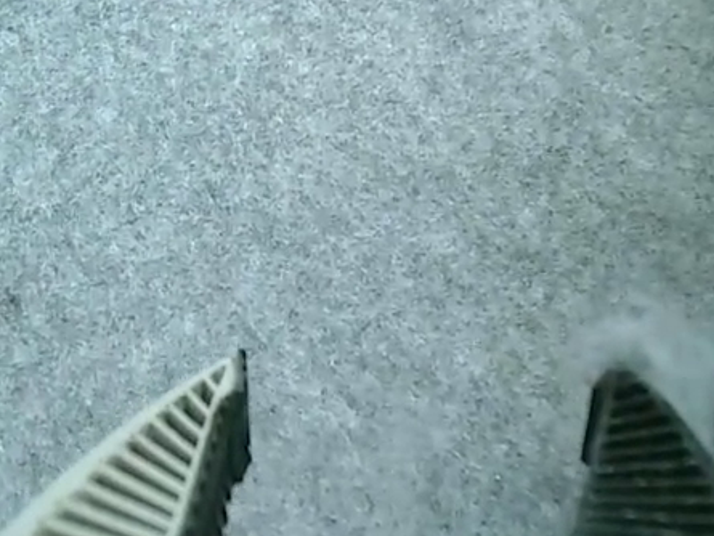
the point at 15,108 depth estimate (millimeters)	239
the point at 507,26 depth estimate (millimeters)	238
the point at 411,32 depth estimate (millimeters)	238
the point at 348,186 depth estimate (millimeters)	230
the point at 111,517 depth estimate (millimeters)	90
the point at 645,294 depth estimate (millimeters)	224
